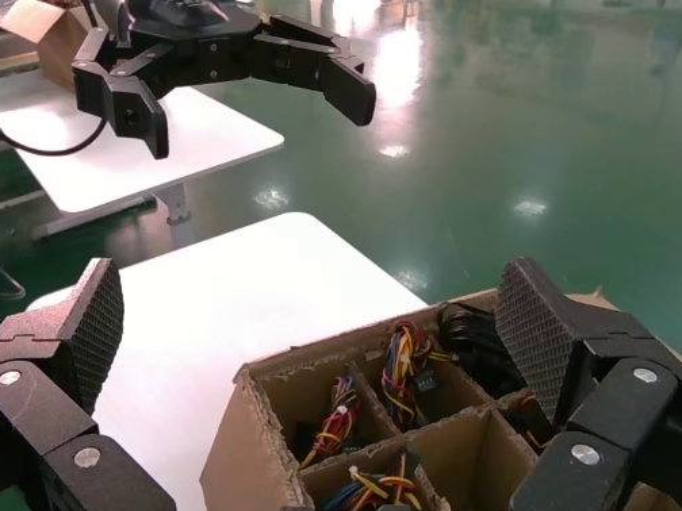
How far from the camera would you say the point at (462, 281) is (metres)? Use a full sentence. Answer: Along the camera's viewing axis, the point at (462, 281) is 1.818 m out.
How far from the camera would you say the point at (420, 202) is (metres)? Use a full sentence. Answer: Along the camera's viewing axis, the point at (420, 202) is 2.186 m out.
How far from the camera would you say the point at (413, 499) is (metres)? Use a full sentence. Answer: Along the camera's viewing axis, the point at (413, 499) is 0.400 m out.
